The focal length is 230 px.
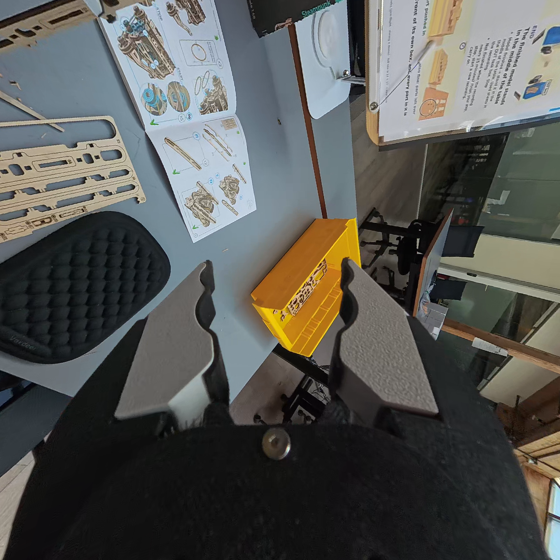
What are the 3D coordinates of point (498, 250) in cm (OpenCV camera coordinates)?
(373.8, -51.1, 401.7)

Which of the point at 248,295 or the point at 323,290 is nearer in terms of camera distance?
the point at 248,295

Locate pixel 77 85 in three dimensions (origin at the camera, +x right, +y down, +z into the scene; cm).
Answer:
(-19.7, -18.9, 22.8)

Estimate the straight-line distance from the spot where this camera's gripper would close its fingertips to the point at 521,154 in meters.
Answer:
5.123

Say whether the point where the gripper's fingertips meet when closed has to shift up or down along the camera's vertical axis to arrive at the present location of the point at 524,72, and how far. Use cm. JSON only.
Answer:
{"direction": "up", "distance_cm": 26.1}

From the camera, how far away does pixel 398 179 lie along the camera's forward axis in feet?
10.147

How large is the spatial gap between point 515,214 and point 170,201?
526.0cm

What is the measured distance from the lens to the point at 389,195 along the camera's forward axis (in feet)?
9.903

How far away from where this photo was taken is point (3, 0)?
0.185 m

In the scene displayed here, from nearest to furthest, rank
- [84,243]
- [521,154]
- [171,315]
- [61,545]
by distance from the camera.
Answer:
1. [61,545]
2. [171,315]
3. [84,243]
4. [521,154]

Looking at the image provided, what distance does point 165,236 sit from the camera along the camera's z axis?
33.4cm

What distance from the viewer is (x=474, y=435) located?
2.16 inches

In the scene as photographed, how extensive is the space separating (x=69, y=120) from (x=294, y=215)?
15.18 inches

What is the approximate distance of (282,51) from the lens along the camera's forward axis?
38.2 cm

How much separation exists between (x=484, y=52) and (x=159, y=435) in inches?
20.42

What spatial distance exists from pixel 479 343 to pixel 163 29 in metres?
4.902

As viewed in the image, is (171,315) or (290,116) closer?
(171,315)

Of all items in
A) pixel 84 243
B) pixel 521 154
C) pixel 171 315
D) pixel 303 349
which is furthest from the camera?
pixel 521 154

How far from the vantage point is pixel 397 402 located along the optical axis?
0.062 metres

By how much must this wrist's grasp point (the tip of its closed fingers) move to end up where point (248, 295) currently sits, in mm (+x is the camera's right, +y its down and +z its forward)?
(-64, 46, 346)

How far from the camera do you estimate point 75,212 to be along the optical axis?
0.253 metres

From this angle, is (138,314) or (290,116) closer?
(138,314)

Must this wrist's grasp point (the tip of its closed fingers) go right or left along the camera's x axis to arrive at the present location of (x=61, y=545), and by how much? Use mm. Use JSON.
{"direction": "left", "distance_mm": 34}

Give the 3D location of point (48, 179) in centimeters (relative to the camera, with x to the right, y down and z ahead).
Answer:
(-22.7, -9.9, 23.1)

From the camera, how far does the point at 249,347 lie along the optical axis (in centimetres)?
55.5

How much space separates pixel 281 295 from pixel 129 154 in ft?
1.022

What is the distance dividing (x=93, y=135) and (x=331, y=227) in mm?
436
